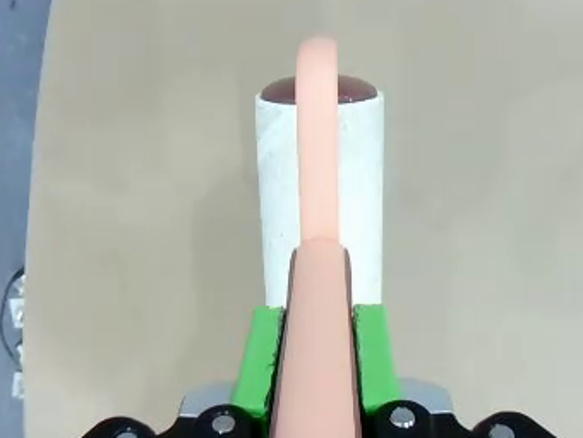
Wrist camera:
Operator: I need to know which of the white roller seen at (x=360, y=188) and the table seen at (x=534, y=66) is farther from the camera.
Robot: the table
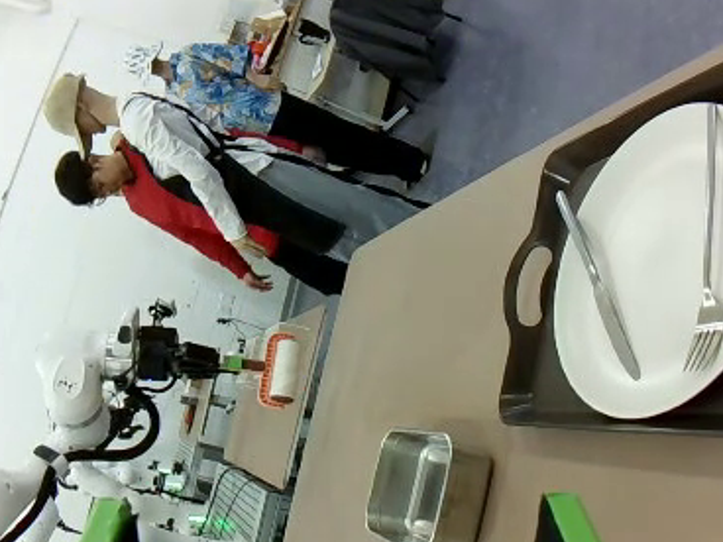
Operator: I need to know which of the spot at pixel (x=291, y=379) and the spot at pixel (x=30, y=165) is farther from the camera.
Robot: the spot at pixel (x=30, y=165)
